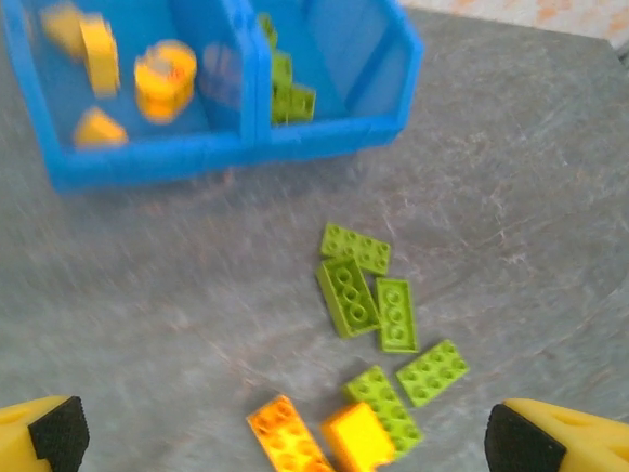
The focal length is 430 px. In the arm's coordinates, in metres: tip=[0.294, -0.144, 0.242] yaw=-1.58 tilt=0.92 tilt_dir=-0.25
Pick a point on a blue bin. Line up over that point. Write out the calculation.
Blue bin: pixel (222, 157)
Where the gripper would land: (192, 446)
Error right in the picture ≈ 0.002 m
Error up in the picture ≈ 0.215 m
Picture right, in the arm's axes = (cos(yaw), sin(yaw)) = (cos(-1.58), sin(-1.58)) = (-0.009, -1.000)
Picture up, in the arm's axes = (-sin(yaw), cos(yaw)) = (1.000, -0.009)
Move = error right * picture right + error up * picture up = 0.002 * (-0.009, -1.000) + 0.215 * (1.000, -0.009) = (0.215, -0.004) m
Target = tip + move = (0.294, -0.144) + (0.215, -0.004) = (0.509, -0.148) m
Distance to move = sqrt(0.215^2 + (-0.004)^2) = 0.215 m
Lined up to begin with (within 0.02 m)? 0.215 >= 0.02, so no
